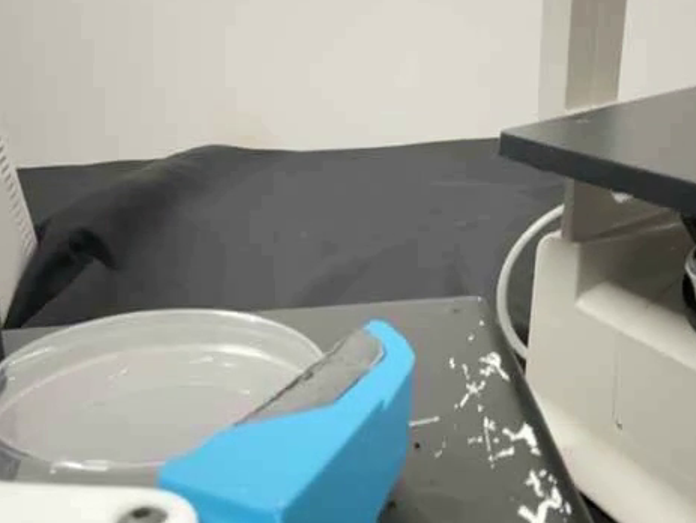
what's the gap in depth from the point at (555, 453) to the point at (149, 125)
Roughly is fine. Don't use digits.
Answer:
Thirty-one inches
what's the gap in depth from the point at (507, 199) to the point at (122, 167)
Roughly is fine. Don't use digits.
Answer:
Eleven inches
what's the gap in depth from the point at (629, 209) to the point at (472, 15)
Roughly is fine. Don't use digits.
Answer:
Twenty-two inches
How far apart, point to point, are the point at (552, 125) and the point at (555, 453)? Roughly is fine. Don't use digits.
Answer:
Six inches
Does the point at (552, 125) lie beyond 20 inches of the camera? (yes/no)
Answer:
No
how far is it the point at (472, 15) to the point at (149, 125)
Roughly is fine. Don't use digits.
Answer:
Nineteen inches
